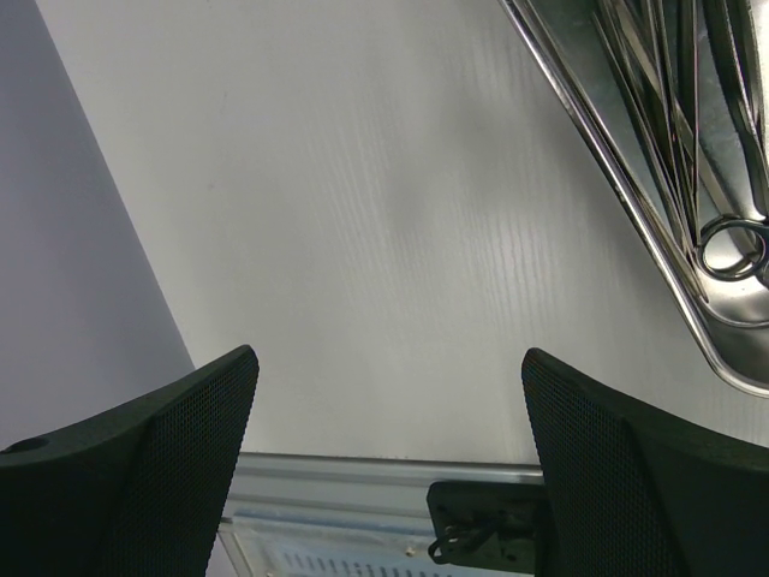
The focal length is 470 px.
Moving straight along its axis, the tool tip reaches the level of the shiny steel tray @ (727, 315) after 4.8 cm.
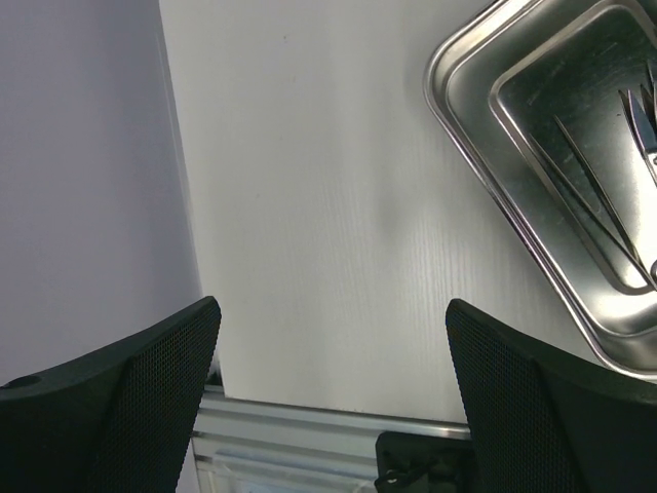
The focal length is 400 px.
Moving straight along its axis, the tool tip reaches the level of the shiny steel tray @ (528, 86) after 17.0 cm.
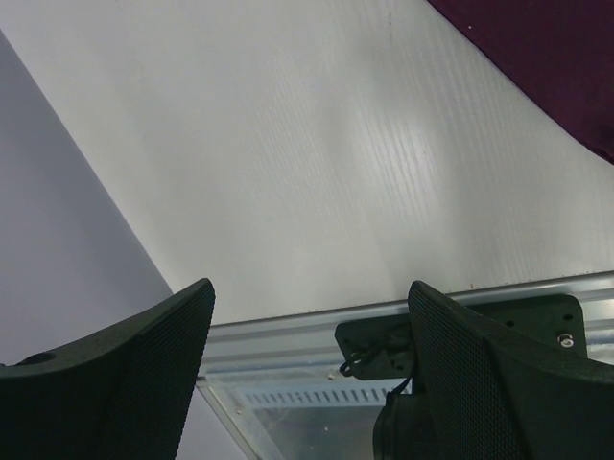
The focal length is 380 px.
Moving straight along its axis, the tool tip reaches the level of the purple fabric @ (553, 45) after 13.3 cm.
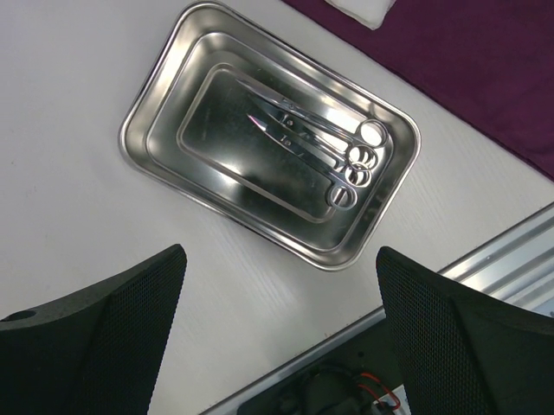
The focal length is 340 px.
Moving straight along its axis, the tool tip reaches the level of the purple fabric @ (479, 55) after 25.4 cm.
